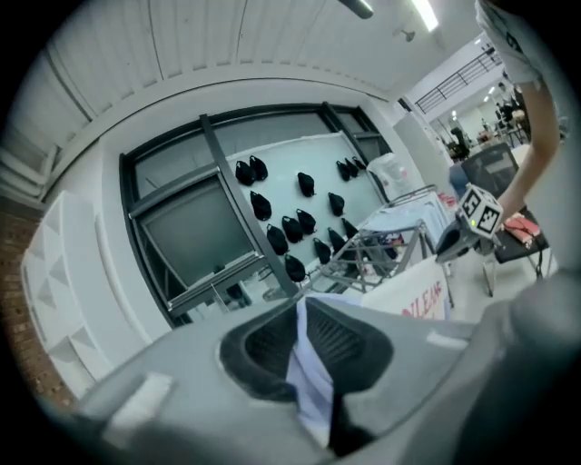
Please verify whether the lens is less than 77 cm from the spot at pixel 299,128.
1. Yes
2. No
2.
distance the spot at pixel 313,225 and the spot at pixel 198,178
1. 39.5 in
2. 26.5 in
1.
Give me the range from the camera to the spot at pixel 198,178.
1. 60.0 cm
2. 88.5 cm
2.
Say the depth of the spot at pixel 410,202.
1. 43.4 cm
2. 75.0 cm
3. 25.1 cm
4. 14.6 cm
2.
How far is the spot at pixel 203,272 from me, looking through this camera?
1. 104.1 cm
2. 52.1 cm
1.
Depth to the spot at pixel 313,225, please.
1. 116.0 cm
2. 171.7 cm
1.
